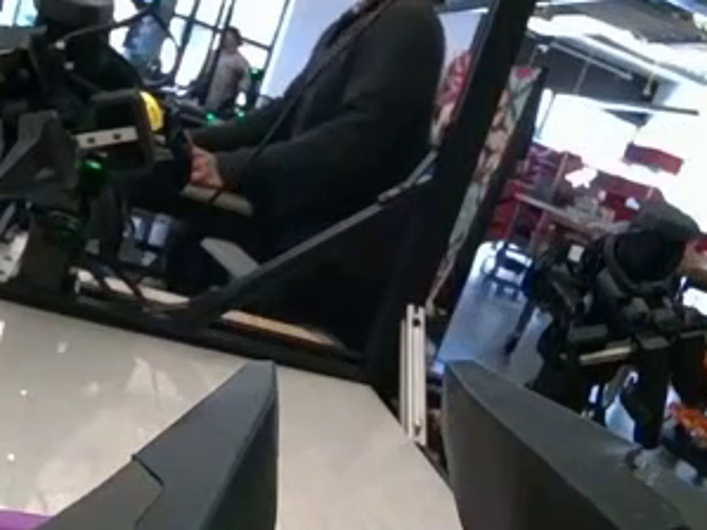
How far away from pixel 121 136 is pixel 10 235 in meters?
0.271

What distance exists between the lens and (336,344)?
0.892 meters

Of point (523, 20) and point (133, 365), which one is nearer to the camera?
point (133, 365)

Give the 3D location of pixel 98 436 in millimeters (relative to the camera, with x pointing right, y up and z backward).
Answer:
(-174, -117, -507)

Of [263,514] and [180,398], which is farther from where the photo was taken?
[180,398]

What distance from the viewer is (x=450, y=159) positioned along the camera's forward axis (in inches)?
30.90

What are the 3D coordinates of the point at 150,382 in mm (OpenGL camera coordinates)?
(-170, -98, -625)

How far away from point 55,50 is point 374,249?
1.365 ft

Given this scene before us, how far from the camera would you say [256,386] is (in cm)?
9.6

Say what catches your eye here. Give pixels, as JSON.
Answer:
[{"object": "person", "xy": [355, 79]}]

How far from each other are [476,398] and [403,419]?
66.5 centimetres

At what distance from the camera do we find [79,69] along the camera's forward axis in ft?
1.942

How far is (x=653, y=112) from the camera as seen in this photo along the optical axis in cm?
523.8

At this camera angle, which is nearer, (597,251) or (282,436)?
(282,436)

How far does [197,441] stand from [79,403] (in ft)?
1.661

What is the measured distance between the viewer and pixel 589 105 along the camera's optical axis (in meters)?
5.182

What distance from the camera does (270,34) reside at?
5.108 m

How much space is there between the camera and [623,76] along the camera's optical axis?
17.156 ft
